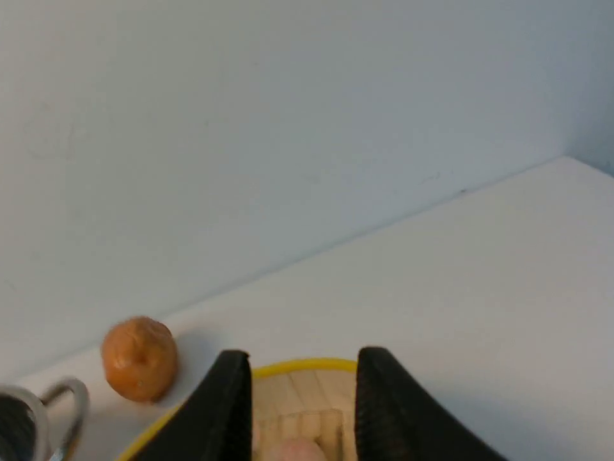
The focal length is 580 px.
the point at (560, 343) → the steamer at pixel (301, 390) length - 161 millimeters
estimated 3D distance, the point at (435, 93) to the point at (147, 312) - 341 millimeters
distance from the point at (397, 48) to the point at (604, 271) - 231 millimeters
closer to viewer the point at (215, 419) vs the steamer at pixel (301, 390) - the point at (215, 419)
the point at (147, 312)/the point at (465, 371) farther from lens - the point at (147, 312)
farther from lens, the point at (604, 271) or the point at (397, 48) - the point at (397, 48)
